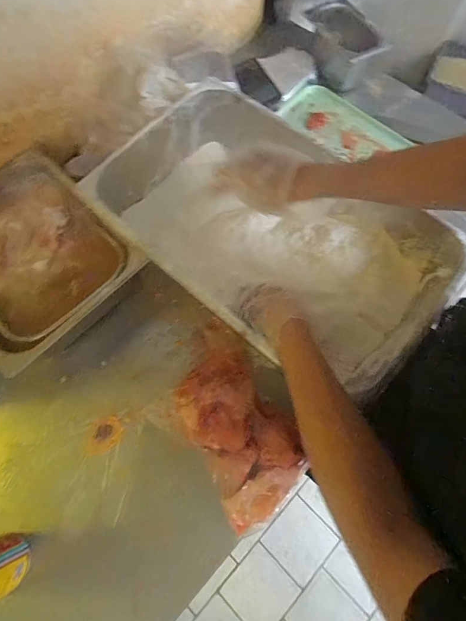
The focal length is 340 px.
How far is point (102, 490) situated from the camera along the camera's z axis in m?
0.507

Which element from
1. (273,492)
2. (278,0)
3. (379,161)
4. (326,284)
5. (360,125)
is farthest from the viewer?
(278,0)

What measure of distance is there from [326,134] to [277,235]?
0.297 meters

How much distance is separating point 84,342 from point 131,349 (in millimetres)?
86

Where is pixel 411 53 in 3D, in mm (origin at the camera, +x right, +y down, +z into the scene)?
(851, -1231, 1610)

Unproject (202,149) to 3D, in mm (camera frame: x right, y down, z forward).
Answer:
(-60, -320, 663)

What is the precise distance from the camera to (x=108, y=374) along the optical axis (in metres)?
0.568

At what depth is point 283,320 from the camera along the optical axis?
408mm

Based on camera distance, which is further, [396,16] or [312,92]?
[396,16]

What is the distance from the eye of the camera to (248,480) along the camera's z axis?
458 mm

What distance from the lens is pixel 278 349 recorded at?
404mm

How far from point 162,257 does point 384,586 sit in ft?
1.368

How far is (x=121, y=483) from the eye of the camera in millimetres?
511

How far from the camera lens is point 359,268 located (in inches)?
22.47

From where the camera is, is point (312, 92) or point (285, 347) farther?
point (312, 92)

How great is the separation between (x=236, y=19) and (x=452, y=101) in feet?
3.739

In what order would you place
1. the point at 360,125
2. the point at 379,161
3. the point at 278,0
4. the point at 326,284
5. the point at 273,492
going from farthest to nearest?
the point at 278,0, the point at 360,125, the point at 326,284, the point at 273,492, the point at 379,161

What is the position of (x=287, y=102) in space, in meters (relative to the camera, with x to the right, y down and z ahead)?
(0.117, -0.446, 0.717)

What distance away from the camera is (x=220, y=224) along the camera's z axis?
2.012ft

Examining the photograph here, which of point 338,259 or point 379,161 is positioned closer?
point 379,161

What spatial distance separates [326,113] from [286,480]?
2.386 feet

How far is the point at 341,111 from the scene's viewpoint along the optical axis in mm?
731

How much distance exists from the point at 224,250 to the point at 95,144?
13.27 inches
